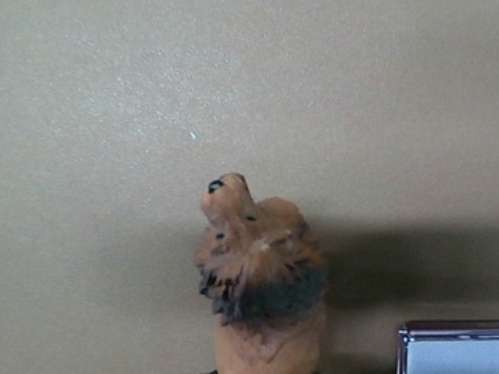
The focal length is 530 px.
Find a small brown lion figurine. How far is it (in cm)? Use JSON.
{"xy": [261, 264], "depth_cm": 12.5}
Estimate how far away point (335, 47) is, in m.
0.187
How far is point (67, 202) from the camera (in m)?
0.187
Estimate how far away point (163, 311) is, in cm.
19.2
